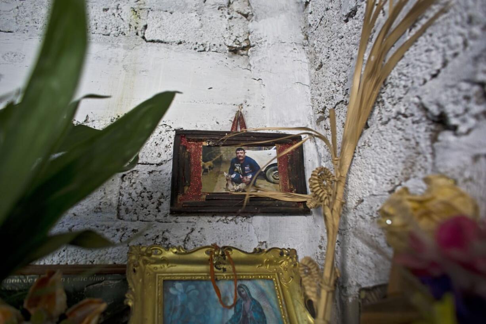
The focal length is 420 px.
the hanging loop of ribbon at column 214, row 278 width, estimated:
43 millimeters
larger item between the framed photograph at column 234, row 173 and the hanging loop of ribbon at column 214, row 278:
The framed photograph
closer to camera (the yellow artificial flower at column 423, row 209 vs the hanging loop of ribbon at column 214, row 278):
The yellow artificial flower
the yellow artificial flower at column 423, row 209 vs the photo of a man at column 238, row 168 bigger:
The photo of a man
